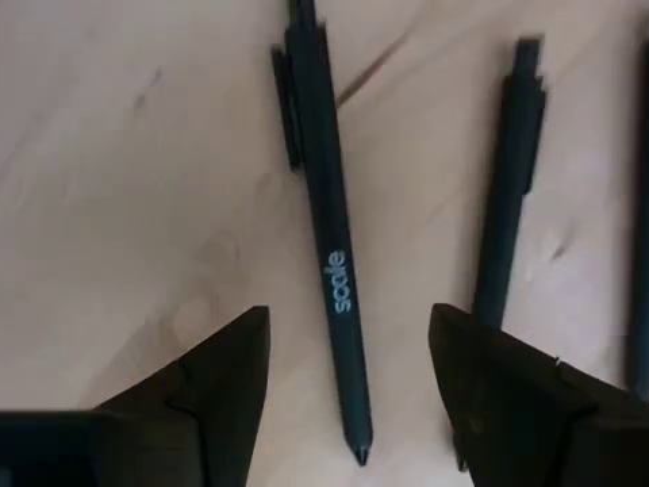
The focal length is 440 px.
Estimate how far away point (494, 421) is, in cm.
7.5
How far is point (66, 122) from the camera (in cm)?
11.2
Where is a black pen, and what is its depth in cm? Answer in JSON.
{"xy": [522, 103], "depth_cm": 12.5}
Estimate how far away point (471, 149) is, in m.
0.14
